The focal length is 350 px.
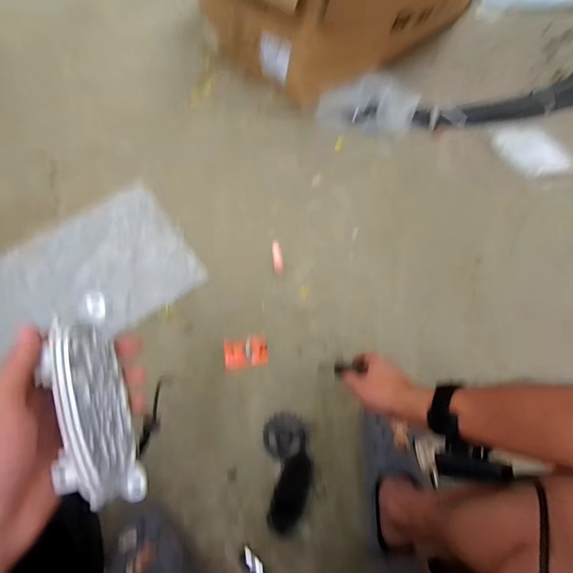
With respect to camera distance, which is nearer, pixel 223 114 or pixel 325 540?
pixel 325 540

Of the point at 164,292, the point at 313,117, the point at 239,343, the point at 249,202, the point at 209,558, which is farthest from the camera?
the point at 313,117

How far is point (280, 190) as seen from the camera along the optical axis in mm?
921

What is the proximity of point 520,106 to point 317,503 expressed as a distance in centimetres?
112.4

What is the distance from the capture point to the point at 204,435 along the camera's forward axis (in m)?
0.652

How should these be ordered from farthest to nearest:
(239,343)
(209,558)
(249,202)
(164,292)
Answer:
(249,202)
(164,292)
(239,343)
(209,558)

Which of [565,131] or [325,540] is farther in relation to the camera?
[565,131]

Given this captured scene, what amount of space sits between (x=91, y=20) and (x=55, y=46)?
0.184 m

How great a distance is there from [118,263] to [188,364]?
321 mm

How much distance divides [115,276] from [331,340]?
1.709 ft

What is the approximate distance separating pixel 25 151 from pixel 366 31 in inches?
40.08

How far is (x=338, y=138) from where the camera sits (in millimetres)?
986

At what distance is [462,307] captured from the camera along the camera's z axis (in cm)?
77.6

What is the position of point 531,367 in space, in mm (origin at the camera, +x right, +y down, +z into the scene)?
(500, 166, 711)

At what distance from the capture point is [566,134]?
94.2 cm

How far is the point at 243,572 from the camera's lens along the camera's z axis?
565 millimetres

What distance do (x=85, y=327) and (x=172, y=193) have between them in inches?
28.01

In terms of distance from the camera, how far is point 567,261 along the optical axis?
0.803m

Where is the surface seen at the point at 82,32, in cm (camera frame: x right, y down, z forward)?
(-74.2, -92.2, 126.5)

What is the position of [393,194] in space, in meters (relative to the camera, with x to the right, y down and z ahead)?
(0.278, -0.238, 0.905)

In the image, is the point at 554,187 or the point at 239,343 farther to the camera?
the point at 554,187

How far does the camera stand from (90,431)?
0.240m

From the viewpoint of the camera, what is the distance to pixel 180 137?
39.92 inches
